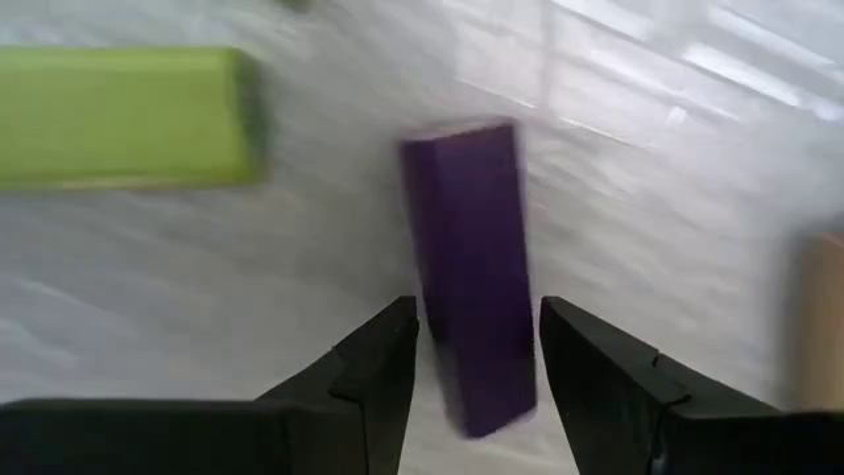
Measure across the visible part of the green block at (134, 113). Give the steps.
Real span ≈ 2.4 cm
Opposite edges: (134, 48), (134, 188)
Span in the image = 188 − 48 = 140 px
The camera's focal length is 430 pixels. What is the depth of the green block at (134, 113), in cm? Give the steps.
Depth = focal length × real span ÷ span in the image = 430 × 2.4 ÷ 140 = 7.4 cm
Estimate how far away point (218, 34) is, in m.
0.085
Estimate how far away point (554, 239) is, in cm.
11.2
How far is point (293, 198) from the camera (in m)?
0.099
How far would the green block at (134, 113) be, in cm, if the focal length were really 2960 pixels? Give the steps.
Depth = focal length × real span ÷ span in the image = 2960 × 2.4 ÷ 140 = 50.7 cm
